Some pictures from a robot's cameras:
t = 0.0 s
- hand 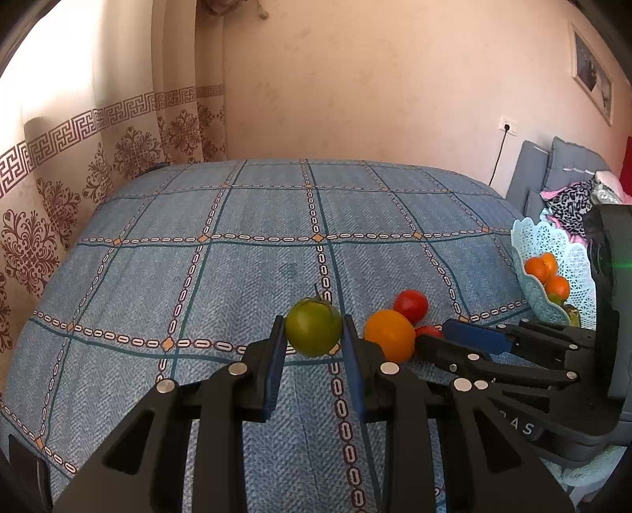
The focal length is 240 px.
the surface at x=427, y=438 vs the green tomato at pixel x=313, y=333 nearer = the surface at x=427, y=438
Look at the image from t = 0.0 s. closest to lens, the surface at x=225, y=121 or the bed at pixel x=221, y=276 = the bed at pixel x=221, y=276
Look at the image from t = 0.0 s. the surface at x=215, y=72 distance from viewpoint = 0.722 m
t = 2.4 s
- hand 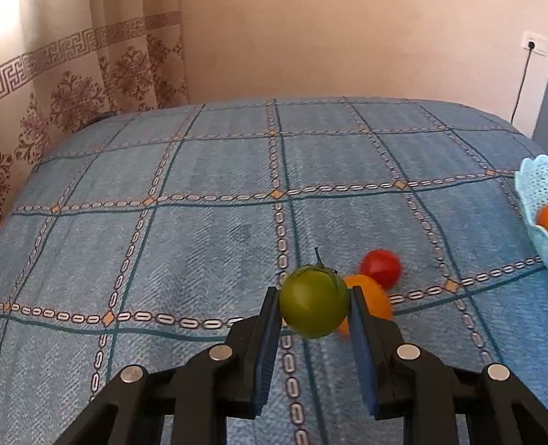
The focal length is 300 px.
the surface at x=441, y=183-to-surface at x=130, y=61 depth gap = 0.328 m
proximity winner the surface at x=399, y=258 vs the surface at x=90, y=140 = the surface at x=399, y=258
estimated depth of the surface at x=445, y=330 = 0.167 m
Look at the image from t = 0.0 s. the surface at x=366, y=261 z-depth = 0.243 m
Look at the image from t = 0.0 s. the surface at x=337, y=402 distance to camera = 0.139 m
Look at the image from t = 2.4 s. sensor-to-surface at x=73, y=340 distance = 0.167 m
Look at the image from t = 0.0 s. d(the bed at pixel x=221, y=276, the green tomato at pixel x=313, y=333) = 0.134 m
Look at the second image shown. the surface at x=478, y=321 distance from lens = 0.166 m
